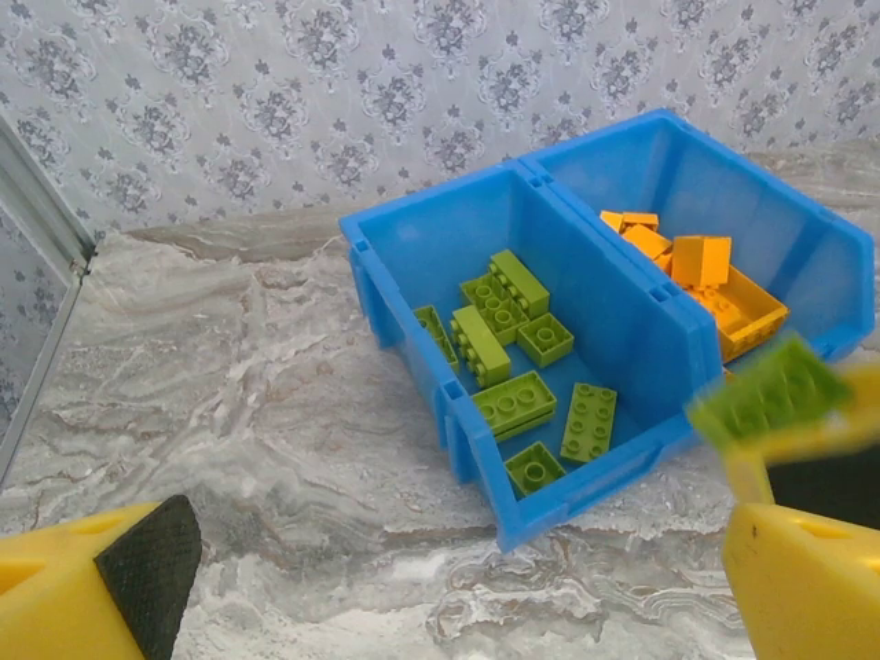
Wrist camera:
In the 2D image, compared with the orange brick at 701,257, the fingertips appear lower.
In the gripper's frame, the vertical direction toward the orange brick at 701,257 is down.
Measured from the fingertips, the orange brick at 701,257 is 413 mm away.
